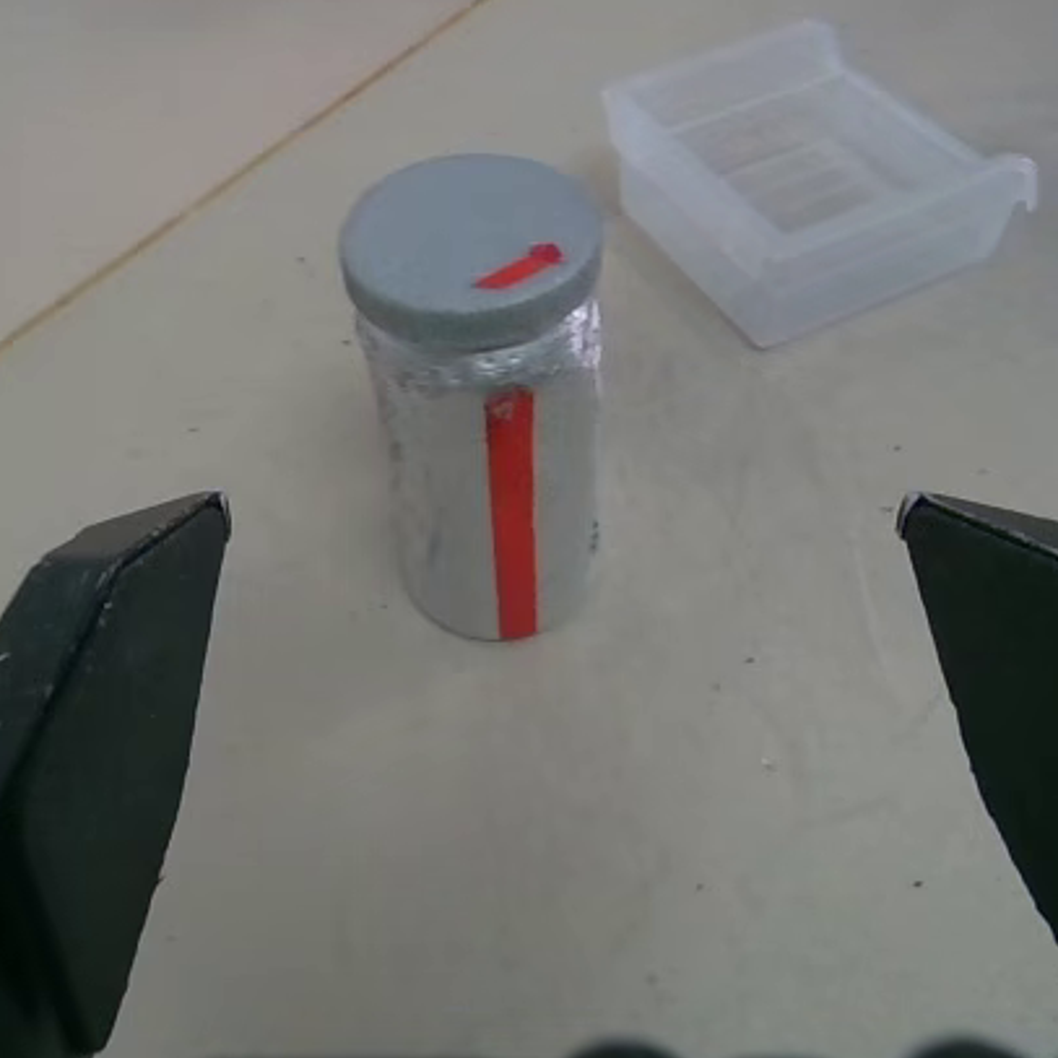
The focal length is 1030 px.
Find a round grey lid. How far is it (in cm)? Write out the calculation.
Location: (466, 250)
Endpoints: (341, 252), (599, 252)
Size in the image = 599 - 341 = 258 px
Actual size ≈ 4.6 cm
Depth = focal length * actual size / size in the image = 1030 * 4.6 / 258 = 18.4 cm
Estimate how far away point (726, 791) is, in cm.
22.1
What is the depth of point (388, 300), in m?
0.177
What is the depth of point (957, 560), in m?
0.094
